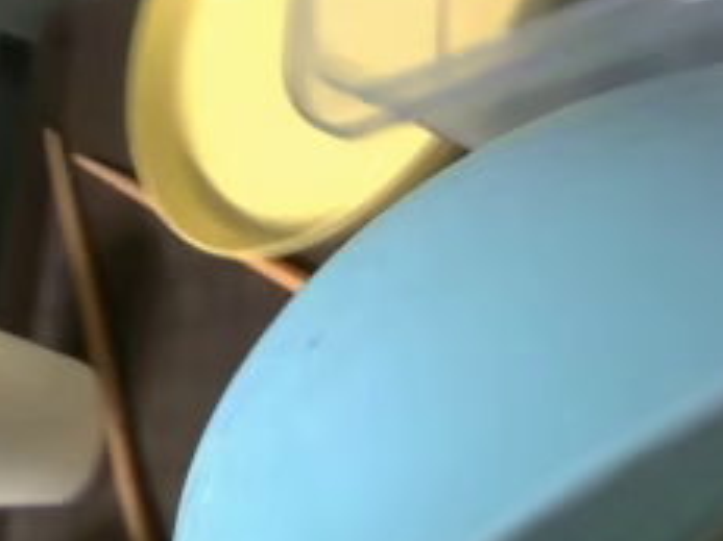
Along the camera's viewing axis, the spot at (57,182) is 449 millimeters out.
As for the spot at (323,151) and the spot at (370,111), the farther away is the spot at (323,151).
From the viewpoint of this photo, the spot at (98,198) is 425 millimeters away.
From where the picture was taken, the spot at (195,339) is about 353 millimeters away.
Between the spot at (117,505) and the spot at (624,17), the one more in the foreground is the spot at (624,17).
